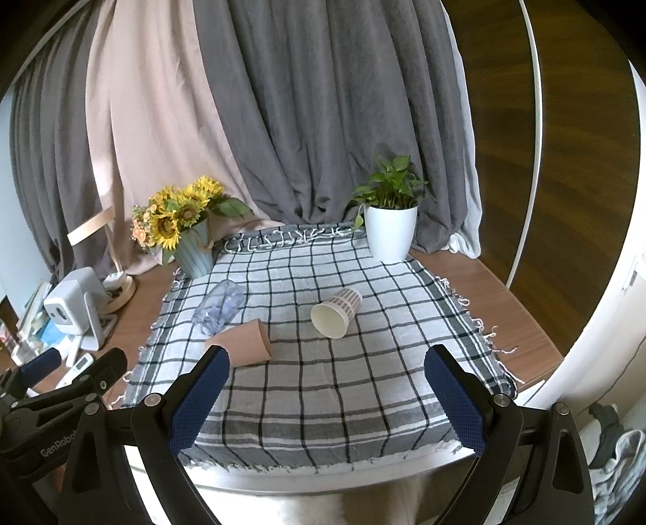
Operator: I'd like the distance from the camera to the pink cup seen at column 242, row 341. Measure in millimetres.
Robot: 383 mm
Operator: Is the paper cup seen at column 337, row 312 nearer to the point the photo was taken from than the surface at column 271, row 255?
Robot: Yes
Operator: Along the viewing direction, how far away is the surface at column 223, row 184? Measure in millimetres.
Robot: 670 mm
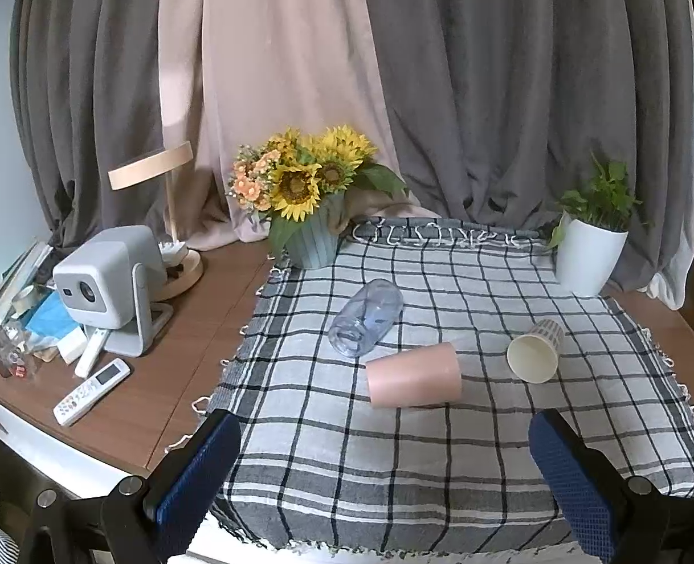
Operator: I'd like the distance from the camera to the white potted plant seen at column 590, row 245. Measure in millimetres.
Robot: 527 mm
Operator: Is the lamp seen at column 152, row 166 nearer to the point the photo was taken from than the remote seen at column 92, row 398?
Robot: No
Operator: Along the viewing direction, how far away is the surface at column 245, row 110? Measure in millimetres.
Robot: 656 mm
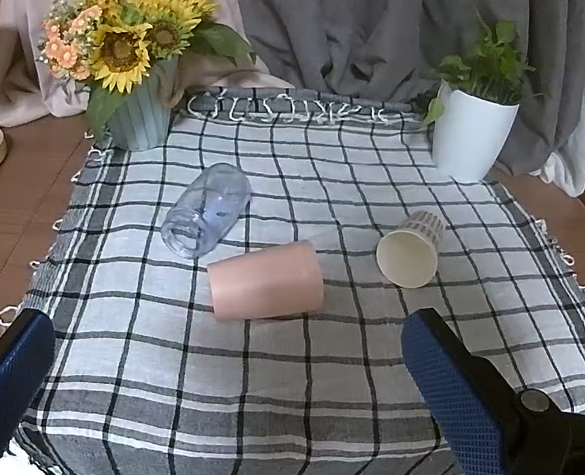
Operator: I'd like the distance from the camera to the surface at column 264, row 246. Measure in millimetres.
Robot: 519 mm
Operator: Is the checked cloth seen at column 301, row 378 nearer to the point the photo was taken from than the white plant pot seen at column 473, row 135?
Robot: Yes
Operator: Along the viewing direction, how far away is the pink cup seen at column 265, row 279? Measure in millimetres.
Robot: 403 mm
